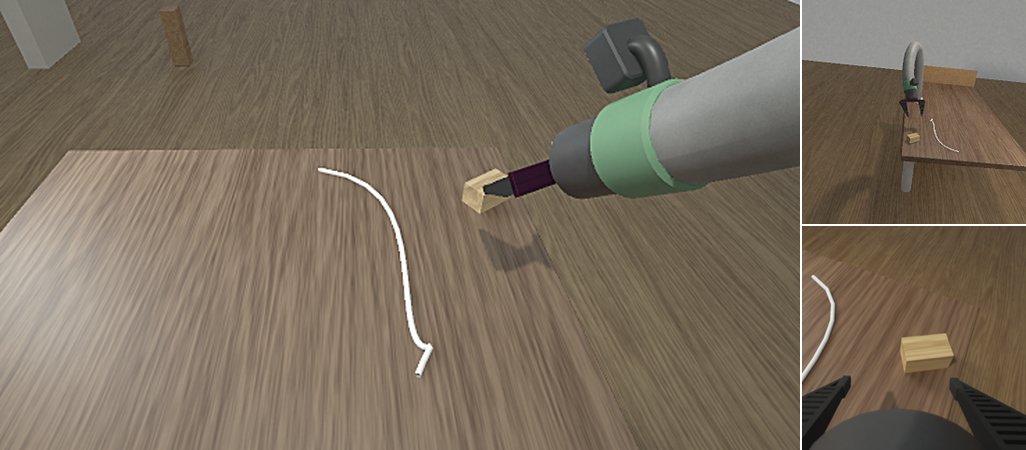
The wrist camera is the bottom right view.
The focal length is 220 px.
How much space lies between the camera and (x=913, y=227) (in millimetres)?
2179

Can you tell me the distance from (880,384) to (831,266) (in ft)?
0.775

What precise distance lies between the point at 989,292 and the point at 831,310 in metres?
1.590

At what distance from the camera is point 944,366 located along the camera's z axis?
0.268 meters

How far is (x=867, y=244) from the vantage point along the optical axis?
6.292 feet

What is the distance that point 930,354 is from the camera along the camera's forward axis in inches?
9.72

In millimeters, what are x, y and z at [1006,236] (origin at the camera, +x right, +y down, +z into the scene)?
(928, -1014, 2245)

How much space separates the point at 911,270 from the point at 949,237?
667mm

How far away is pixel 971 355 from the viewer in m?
1.329

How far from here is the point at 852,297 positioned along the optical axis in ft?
1.072

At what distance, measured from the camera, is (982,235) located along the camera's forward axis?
2.221 m

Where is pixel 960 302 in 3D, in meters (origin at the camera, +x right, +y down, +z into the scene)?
(0.072, -0.056, 0.345)

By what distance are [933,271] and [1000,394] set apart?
107.4 centimetres

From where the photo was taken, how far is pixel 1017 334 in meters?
1.472

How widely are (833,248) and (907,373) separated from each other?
1904 mm

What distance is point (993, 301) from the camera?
5.388ft

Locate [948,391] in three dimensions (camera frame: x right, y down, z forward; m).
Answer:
(0.040, 0.061, 0.254)
